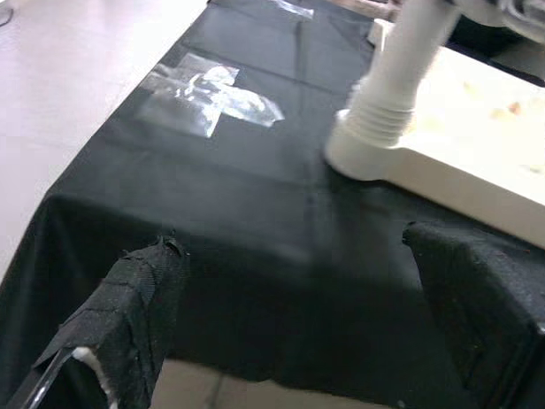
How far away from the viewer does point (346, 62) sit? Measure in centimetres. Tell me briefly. It's about 58.8 centimetres away.
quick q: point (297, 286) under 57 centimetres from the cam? Yes
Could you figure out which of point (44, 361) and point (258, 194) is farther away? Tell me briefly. I'd go with point (258, 194).
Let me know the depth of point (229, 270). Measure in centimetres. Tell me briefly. Roughly 23.0 centimetres from the viewpoint.
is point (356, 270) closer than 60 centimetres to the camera Yes
